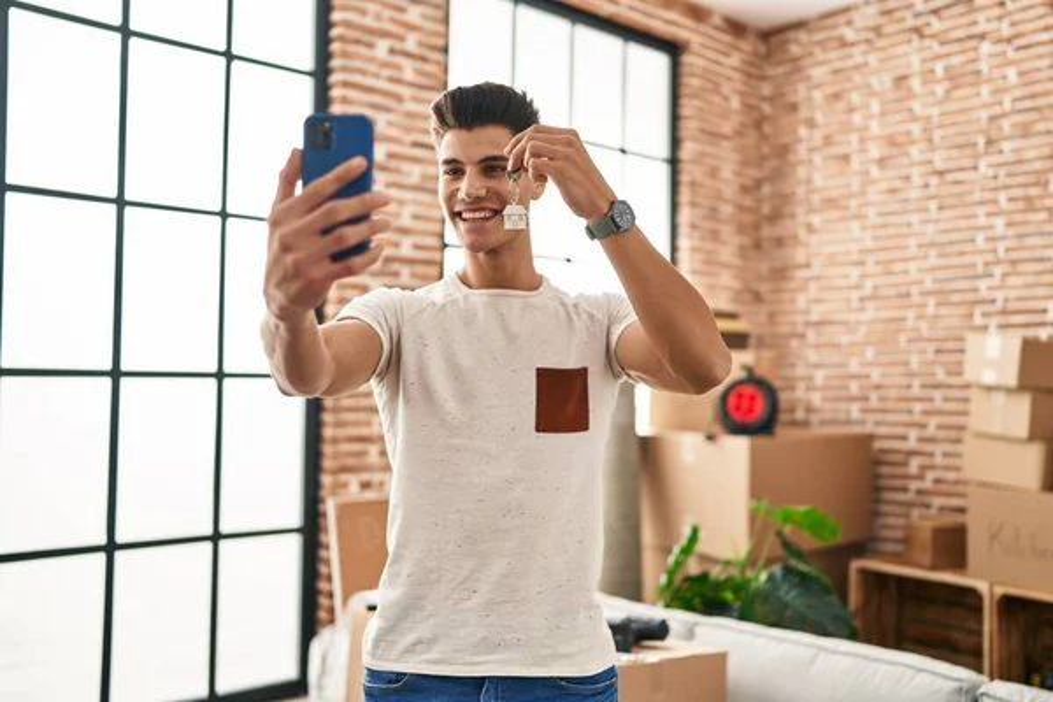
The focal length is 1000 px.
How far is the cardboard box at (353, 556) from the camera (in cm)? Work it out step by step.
Opposite edges: (335, 497), (335, 617)
Actual span ≈ 37.5 cm
Apparent span = 617 − 497 = 120 px
Distance = focal length × actual span / apparent span = 1000 × 37.5 / 120 = 312.5 cm
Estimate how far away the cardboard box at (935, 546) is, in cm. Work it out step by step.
Opposite edges: (905, 542), (966, 542)
Actual span ≈ 24.4 cm
Apparent span = 966 − 905 = 61 px
Distance = focal length × actual span / apparent span = 1000 × 24.4 / 61 = 400.0 cm
